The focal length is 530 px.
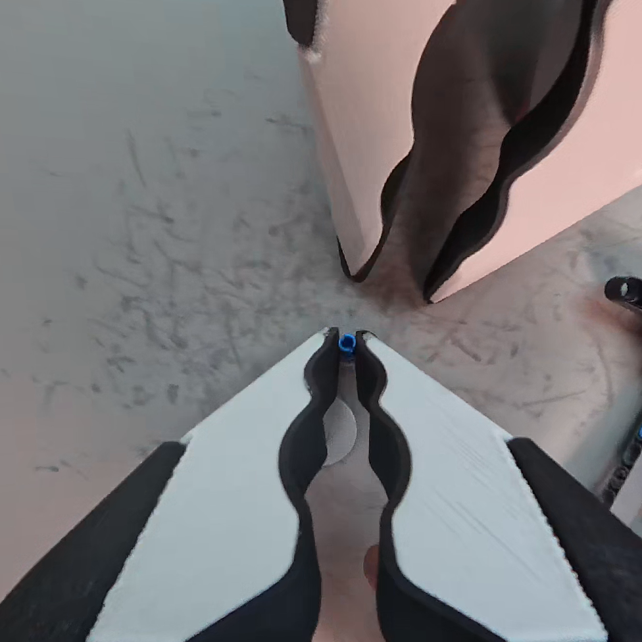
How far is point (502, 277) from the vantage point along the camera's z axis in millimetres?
153

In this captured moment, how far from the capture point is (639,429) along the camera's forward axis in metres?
0.150

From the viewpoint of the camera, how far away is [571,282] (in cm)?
15.2

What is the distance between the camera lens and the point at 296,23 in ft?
0.308

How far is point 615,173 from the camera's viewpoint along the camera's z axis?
10.1 centimetres

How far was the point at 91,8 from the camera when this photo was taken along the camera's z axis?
0.152m

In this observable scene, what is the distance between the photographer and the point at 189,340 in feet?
0.534

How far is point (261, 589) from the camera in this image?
0.215 feet
